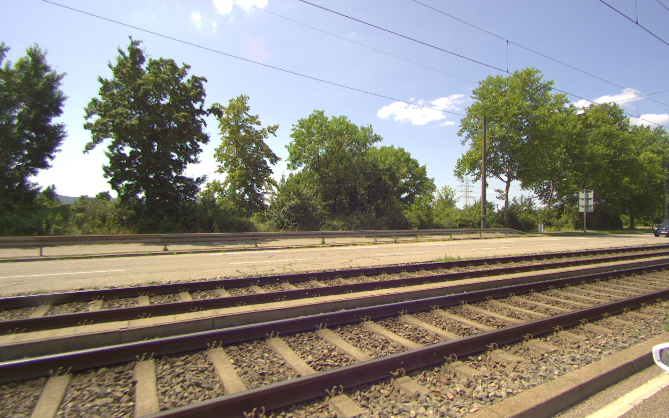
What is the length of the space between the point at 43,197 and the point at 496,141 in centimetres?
3854

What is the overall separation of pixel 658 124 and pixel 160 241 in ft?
270

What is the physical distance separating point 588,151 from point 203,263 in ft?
162

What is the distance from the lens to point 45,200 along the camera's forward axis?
20.3 meters

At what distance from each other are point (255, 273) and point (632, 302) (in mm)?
7275

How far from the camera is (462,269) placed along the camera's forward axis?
9655 millimetres

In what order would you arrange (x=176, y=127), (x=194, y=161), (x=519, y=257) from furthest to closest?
(x=194, y=161)
(x=176, y=127)
(x=519, y=257)

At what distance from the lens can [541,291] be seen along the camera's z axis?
22.7 ft

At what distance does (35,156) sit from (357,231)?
18.7m

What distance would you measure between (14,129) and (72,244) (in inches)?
441

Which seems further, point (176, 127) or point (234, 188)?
point (234, 188)

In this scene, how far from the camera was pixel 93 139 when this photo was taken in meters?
19.3

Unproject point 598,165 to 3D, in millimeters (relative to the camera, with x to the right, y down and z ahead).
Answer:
(33015, -5558, 43400)

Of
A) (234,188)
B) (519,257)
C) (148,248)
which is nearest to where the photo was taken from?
(519,257)

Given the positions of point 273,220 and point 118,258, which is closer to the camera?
point 118,258

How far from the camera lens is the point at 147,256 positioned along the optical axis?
1277 centimetres

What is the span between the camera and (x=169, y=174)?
18.7m

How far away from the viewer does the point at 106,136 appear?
19393 mm

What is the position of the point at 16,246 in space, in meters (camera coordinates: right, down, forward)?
(-13.10, 1.38, 14.04)

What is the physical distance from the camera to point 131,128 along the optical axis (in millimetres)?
17390

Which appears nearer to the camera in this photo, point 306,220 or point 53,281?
point 53,281

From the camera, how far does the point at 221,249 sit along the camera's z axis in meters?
15.1

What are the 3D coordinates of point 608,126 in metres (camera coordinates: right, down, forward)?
(36.79, -11.13, 46.55)
